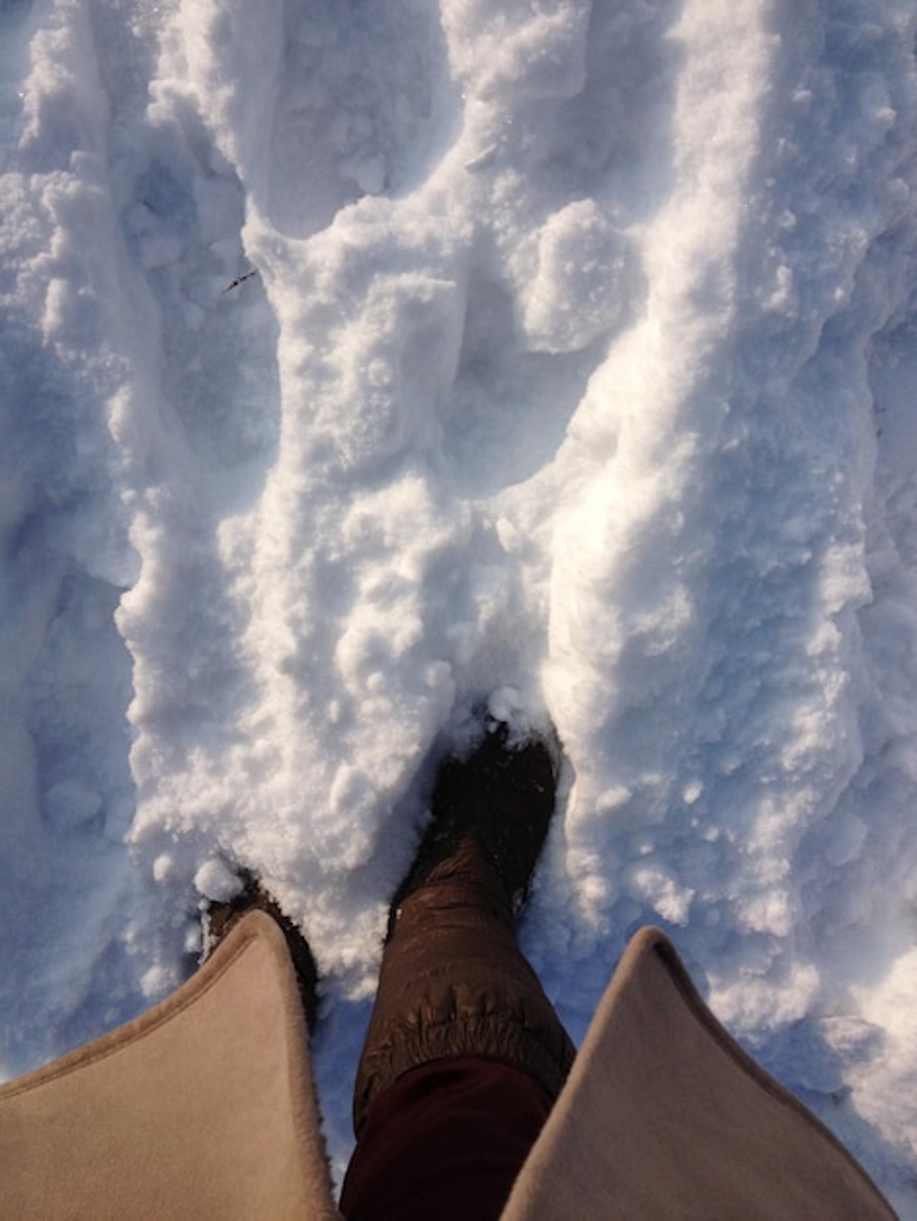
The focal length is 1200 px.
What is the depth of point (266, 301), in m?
0.89
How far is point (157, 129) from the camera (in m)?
0.87
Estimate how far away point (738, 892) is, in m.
0.88
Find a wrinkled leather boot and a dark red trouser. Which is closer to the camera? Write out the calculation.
Wrinkled leather boot: pixel (467, 929), depth ≈ 84.0 cm
Dark red trouser: pixel (445, 1143), depth ≈ 68.5 cm
Depths: 68.5 < 84.0
Closer: dark red trouser
